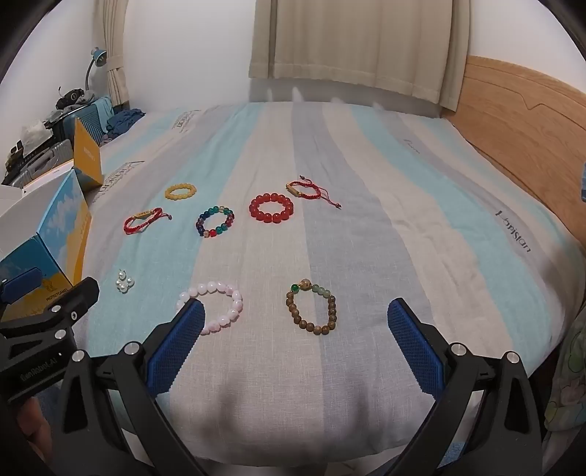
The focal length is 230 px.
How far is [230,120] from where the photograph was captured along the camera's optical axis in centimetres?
85.6

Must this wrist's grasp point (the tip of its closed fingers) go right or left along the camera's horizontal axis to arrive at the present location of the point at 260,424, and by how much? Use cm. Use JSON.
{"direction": "left", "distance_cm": 3.4}

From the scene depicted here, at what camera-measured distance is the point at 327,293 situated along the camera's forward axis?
24.9cm

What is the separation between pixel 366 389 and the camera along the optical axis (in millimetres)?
170

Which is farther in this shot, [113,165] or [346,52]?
[346,52]

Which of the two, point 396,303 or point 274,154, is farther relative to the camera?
point 274,154

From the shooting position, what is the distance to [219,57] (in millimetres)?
887

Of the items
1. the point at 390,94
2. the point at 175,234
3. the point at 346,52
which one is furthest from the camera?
the point at 390,94

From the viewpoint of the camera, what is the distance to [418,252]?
31.0 centimetres

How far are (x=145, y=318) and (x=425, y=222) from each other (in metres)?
0.456

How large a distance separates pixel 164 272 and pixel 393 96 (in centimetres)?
144.4

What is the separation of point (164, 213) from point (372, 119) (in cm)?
99.3

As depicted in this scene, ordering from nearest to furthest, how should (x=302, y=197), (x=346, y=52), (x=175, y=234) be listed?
(x=175, y=234), (x=302, y=197), (x=346, y=52)

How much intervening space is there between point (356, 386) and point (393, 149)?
2.471ft

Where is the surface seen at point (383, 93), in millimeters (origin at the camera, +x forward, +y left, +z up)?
(1084, -503, 869)

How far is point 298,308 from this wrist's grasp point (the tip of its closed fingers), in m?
0.114

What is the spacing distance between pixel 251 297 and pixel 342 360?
119mm

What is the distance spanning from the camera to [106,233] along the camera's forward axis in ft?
0.967

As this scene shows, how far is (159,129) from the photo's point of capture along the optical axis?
2.734ft

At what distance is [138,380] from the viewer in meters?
0.045

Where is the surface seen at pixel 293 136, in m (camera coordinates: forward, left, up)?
(0.705, 0.018, 0.341)

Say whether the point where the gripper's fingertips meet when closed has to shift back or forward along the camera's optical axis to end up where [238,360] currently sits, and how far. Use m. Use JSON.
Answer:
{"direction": "forward", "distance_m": 0.058}

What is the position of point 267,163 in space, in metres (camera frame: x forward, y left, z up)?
(0.523, 0.076, 0.180)

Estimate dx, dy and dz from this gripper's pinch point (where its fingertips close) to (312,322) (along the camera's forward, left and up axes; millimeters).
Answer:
(95, -12, -51)

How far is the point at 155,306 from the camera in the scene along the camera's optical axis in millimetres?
219

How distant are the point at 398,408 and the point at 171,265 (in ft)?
1.021
